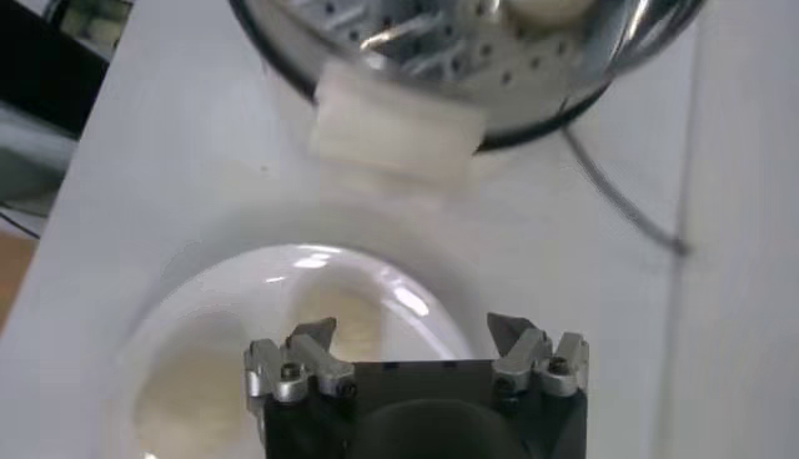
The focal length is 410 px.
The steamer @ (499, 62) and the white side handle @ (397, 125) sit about 116 millimetres from each other.
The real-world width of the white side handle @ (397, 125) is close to 41 millimetres.
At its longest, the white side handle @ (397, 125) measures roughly 79 millimetres.
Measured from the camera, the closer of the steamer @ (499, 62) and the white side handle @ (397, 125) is the white side handle.
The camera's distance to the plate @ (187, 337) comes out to 335 millimetres.
